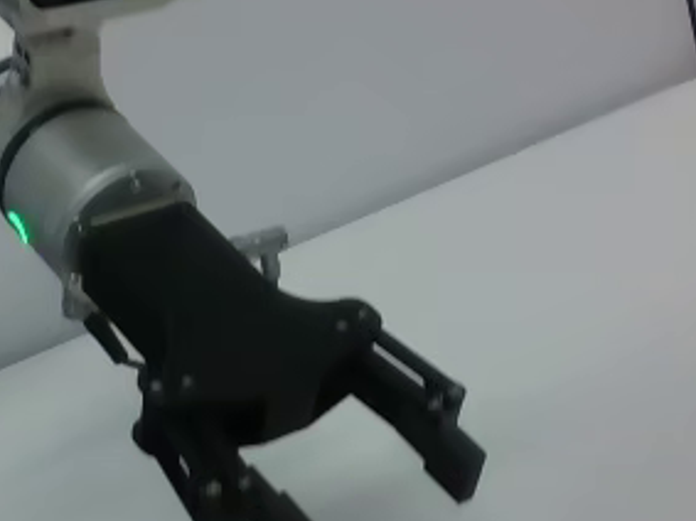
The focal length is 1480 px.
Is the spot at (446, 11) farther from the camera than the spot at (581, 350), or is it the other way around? The spot at (446, 11) is further away.
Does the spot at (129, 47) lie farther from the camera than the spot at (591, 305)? Yes
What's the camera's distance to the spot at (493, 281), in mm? Close to 792 mm.
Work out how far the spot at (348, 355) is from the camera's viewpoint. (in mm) It's roughly 486 mm from the lens.
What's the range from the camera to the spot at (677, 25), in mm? Roughly 1026 mm from the viewpoint.
